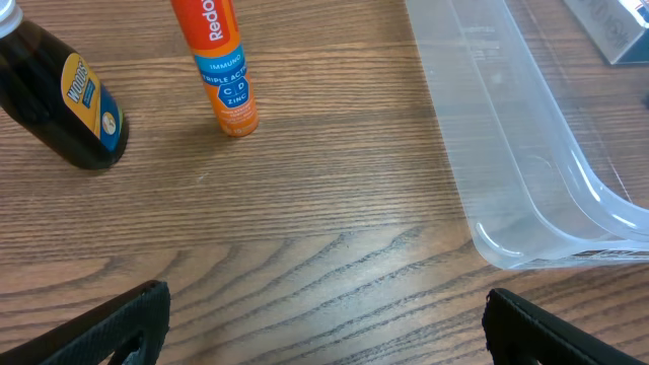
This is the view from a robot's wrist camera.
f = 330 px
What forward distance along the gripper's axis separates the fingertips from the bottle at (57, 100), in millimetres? 94 millimetres ahead.
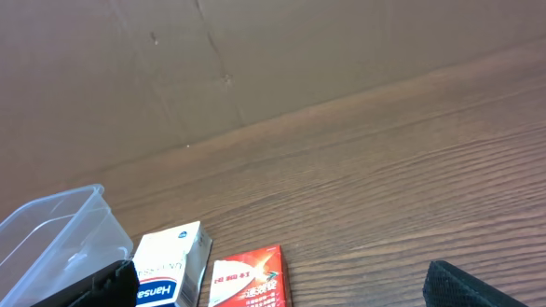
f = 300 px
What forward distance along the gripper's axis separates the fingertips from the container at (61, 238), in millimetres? 181 millimetres ahead.
